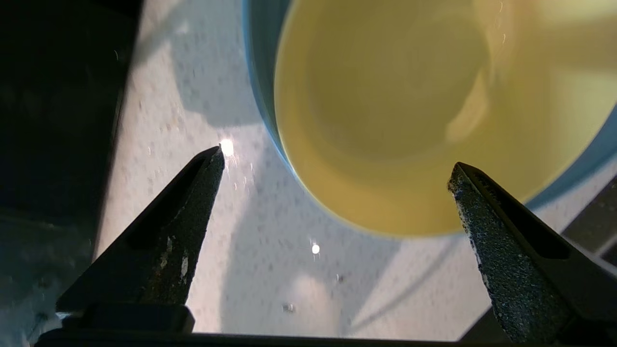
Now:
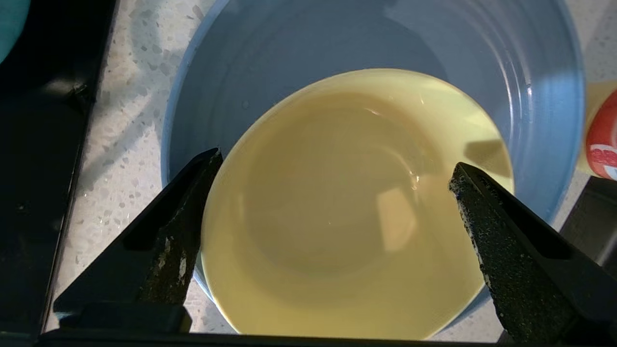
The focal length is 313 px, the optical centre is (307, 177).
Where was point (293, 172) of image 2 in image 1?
[363, 29]
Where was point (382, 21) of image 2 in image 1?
out of view
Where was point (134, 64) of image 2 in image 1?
out of view
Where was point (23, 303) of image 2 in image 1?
[82, 142]
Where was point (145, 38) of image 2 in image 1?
out of view
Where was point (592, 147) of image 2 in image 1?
out of view
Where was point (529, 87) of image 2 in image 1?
out of view
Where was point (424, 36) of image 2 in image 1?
out of view
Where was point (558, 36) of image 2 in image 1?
out of view
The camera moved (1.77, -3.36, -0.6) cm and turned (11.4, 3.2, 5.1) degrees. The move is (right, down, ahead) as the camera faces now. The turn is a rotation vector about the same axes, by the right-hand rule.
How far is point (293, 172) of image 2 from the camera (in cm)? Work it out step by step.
Same point in image 1: (363, 29)
Lens distortion: small
With the camera's turn undone = (363, 29) rotated by (-11.4, -3.2, -5.1) degrees = (332, 97)
Shift in y = 97 − 172 = -75 px
Pixels from centre = 97 − 177 = -80 px
Depth = (focal length × move down − pixels from centre × move ahead) / shift = (313 × (-3.36) − (-80) × (-0.6)) / (-75) = (-1051.68 − 48) / (-75) = -1099.68 / (-75) = 14.7 cm
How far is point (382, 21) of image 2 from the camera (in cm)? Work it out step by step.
Same point in image 1: out of view, so can't triangulate
Estimated depth ≈ 15.0 cm
